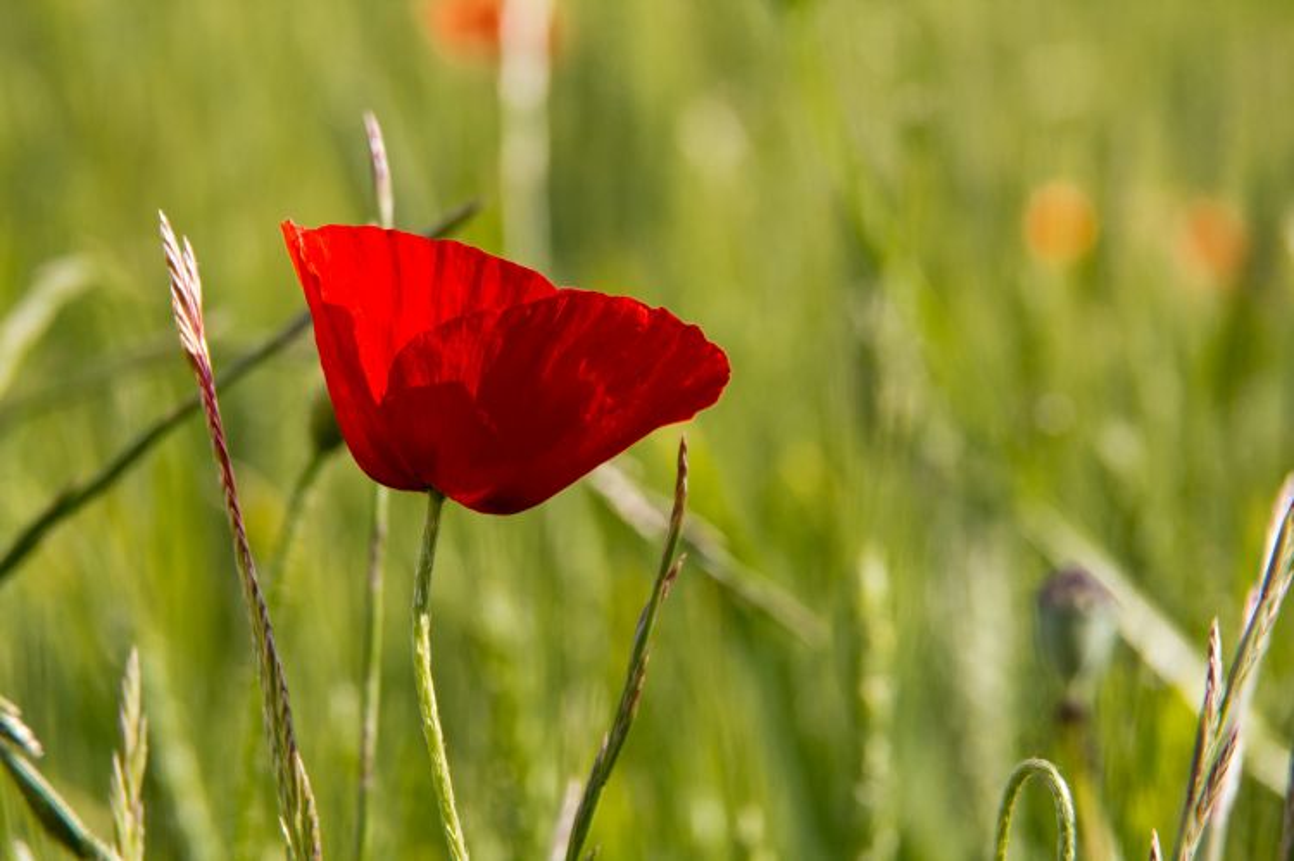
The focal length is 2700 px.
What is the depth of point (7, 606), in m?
0.51
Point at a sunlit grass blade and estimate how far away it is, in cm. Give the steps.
Pixel: (708, 556)
Edges: (592, 471), (825, 641)
Span in the image = √((825 - 592)² + (641 - 471)²) = 288 px
Real span ≈ 4.8 cm
Distance = focal length · real span / span in the image = 2700 · 4.8 / 288 = 45.0 cm
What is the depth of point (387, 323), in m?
0.34
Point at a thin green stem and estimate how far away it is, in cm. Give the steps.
Pixel: (294, 521)
Edges: (270, 601), (316, 449)
Span in the image = √((316 - 270)² + (601 - 449)²) = 159 px
Real span ≈ 2.4 cm
Distance = focal length · real span / span in the image = 2700 · 2.4 / 159 = 40.8 cm
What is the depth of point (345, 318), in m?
0.34
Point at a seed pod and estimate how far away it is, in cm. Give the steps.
Pixel: (1077, 630)
Edges: (1070, 568), (1080, 706)
Span in the image = √((1080 - 1070)² + (706 - 568)²) = 138 px
Real span ≈ 2.2 cm
Distance = focal length · real span / span in the image = 2700 · 2.2 / 138 = 43.0 cm
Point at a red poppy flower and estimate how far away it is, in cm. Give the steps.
Pixel: (487, 366)
Edges: (314, 325), (694, 414)
Span in the image = √((694 - 314)² + (414 - 325)²) = 390 px
Real span ≈ 4.9 cm
Distance = focal length · real span / span in the image = 2700 · 4.9 / 390 = 33.9 cm
